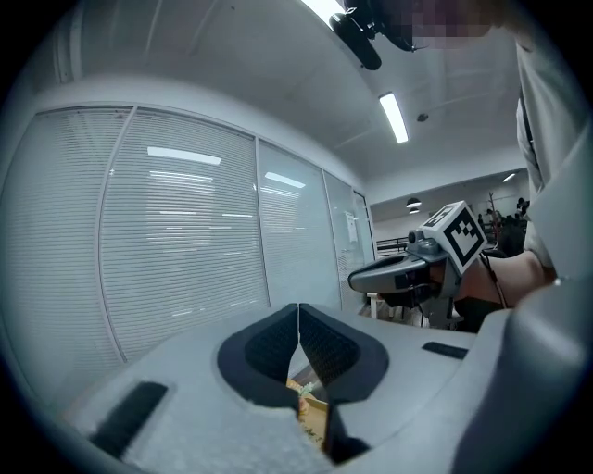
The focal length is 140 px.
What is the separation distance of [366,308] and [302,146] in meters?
2.78

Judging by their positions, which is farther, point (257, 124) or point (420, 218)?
point (420, 218)

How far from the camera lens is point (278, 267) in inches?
44.38

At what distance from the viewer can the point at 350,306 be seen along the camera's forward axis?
1.93 metres

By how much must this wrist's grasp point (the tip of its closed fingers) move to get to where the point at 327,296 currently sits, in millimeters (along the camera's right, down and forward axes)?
(350, 670, 1445)

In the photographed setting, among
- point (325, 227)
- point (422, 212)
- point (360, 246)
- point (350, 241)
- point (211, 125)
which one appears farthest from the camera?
point (422, 212)

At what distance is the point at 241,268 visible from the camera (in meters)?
0.92

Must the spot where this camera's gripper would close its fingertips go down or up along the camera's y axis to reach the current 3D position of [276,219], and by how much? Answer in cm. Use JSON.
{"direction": "up", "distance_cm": 18.9}

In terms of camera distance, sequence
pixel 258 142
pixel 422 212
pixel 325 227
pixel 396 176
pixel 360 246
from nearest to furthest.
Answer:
pixel 258 142
pixel 325 227
pixel 360 246
pixel 396 176
pixel 422 212

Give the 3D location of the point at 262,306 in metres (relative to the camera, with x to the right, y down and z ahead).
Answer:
(-0.261, 0.540, 0.976)

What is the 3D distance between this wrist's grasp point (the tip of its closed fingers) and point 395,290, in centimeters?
12.9

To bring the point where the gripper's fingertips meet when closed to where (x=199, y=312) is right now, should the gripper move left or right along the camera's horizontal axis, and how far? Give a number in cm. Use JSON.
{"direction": "left", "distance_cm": 58.4}

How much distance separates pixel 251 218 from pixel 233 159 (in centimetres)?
50.2

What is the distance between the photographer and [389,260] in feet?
0.69

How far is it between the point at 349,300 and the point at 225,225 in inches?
77.28

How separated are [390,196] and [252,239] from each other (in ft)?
11.51

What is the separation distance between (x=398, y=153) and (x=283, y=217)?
11.520ft

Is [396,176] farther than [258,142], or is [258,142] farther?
[396,176]

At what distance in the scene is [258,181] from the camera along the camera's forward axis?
1100 mm

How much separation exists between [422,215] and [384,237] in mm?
2322

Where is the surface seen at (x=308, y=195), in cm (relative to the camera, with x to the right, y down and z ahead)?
(12.5, -45.8, 156.5)

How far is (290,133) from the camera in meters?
1.54

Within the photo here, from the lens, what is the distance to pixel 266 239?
1087 millimetres

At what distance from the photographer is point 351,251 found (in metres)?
2.21

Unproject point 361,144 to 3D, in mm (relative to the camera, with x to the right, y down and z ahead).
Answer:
(1490, -2100, 2730)

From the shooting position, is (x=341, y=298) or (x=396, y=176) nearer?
(x=341, y=298)

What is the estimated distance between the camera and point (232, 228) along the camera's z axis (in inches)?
35.79
